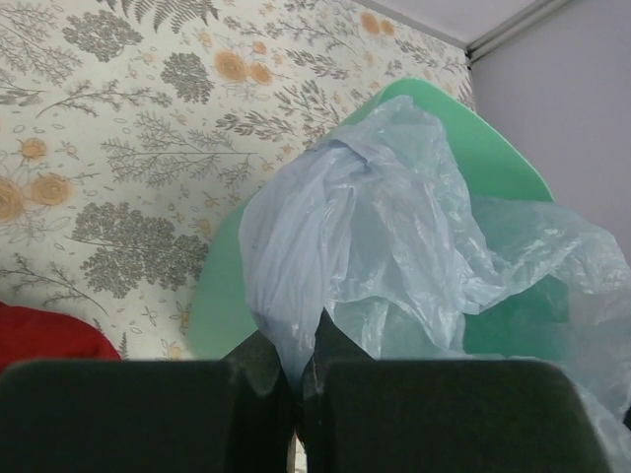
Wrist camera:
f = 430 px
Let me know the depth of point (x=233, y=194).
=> ~466 mm
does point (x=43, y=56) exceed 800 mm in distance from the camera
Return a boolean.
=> false
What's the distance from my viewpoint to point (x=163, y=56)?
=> ~453 mm
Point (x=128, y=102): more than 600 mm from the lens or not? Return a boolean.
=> false
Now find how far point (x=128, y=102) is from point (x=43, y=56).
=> ~80 mm
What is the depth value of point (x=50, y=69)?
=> ~384 mm
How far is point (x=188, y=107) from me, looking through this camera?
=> ~457 mm
